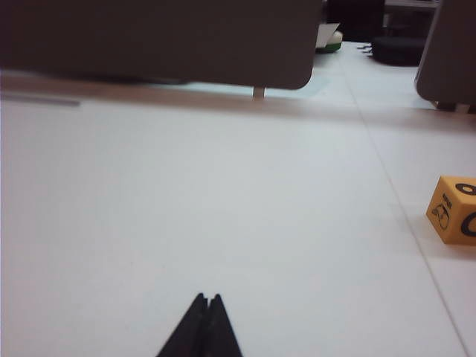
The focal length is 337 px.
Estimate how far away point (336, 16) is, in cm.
300.6
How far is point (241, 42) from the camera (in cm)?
65.4
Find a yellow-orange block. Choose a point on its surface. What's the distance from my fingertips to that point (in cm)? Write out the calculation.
Where the fingertips would meet: pixel (210, 309), depth ≈ 9.6 cm
Yellow-orange block: pixel (455, 209), depth ≈ 33.1 cm
Forward = object depth − fingertip depth = 33.1 − 9.6 = 23.5 cm
Right of the fingertips ≈ 21.6 cm
Down from the fingertips ≈ -0.6 cm
Distance = √(forward² + right² + down²) = √(23.5² + 21.6² + (-0.6)²) = 31.9 cm
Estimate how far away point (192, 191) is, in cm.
40.6
